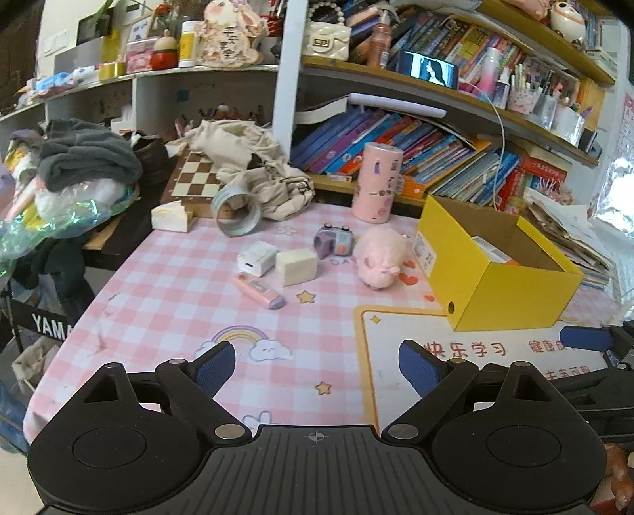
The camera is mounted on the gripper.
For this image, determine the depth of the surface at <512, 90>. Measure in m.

about 0.547 m

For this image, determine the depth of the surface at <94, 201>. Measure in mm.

about 357 mm

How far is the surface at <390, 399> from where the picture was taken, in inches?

about 11.3 in

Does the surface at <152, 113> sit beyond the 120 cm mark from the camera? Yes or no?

no

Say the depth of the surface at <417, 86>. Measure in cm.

about 54.5 cm

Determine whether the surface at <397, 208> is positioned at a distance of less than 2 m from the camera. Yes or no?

yes

